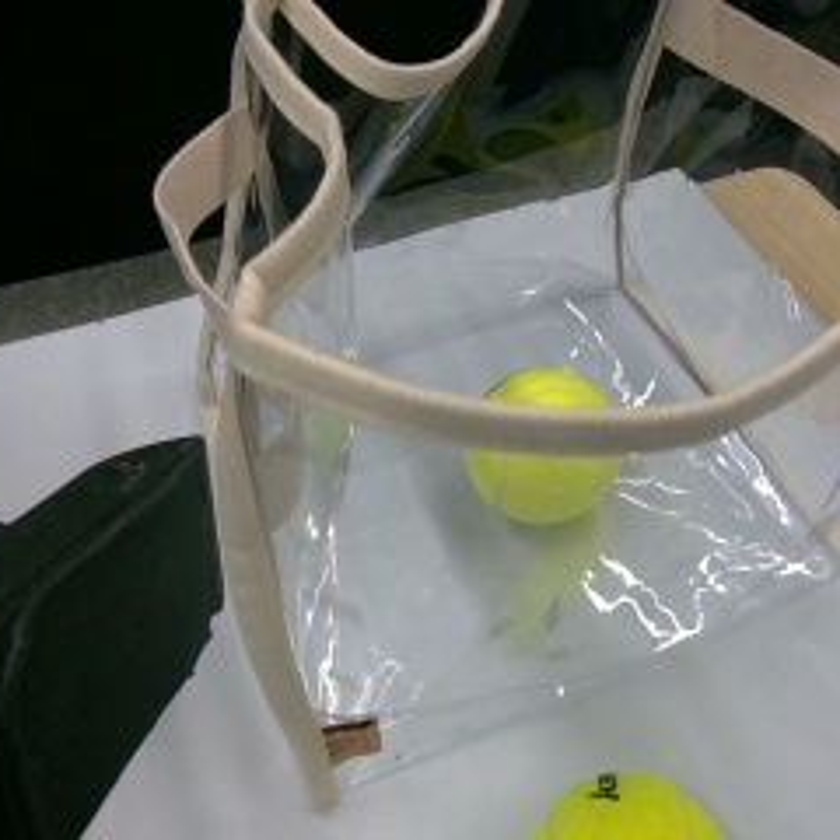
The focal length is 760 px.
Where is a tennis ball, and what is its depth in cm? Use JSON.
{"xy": [649, 803], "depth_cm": 22.6}
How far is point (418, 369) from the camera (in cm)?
40.3
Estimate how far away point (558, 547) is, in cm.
34.1
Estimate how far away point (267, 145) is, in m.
0.242
